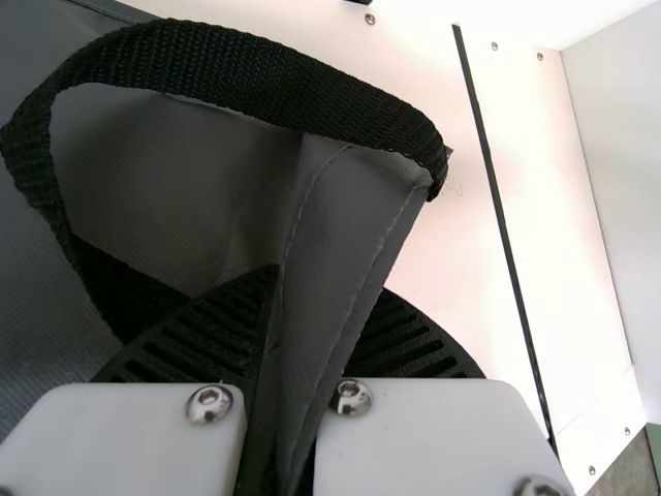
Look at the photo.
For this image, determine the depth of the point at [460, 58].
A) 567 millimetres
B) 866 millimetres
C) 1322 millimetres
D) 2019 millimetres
A)

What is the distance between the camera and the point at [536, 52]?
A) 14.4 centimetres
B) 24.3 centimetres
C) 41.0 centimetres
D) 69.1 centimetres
D)

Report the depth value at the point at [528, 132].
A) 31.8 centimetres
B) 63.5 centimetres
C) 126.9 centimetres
B)

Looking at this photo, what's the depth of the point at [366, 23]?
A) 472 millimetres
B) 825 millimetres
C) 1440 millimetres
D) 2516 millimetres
A)

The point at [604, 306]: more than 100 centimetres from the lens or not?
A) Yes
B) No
B)

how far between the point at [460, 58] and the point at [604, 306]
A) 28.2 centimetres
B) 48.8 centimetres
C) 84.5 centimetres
B)

